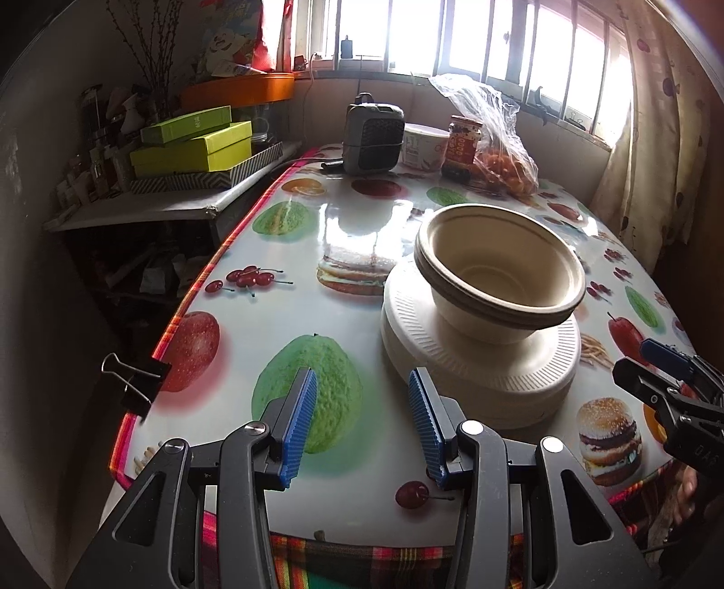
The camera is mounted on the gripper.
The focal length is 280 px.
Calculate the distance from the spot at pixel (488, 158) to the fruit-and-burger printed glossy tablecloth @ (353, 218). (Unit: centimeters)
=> 38.1 centimeters
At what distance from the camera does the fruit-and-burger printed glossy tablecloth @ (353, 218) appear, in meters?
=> 0.347 meters
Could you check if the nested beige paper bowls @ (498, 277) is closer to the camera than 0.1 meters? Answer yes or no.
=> no
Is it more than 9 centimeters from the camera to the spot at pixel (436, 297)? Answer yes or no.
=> yes
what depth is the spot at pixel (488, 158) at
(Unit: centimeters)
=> 49.7 centimeters
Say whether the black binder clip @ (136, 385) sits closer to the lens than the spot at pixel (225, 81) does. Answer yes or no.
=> yes
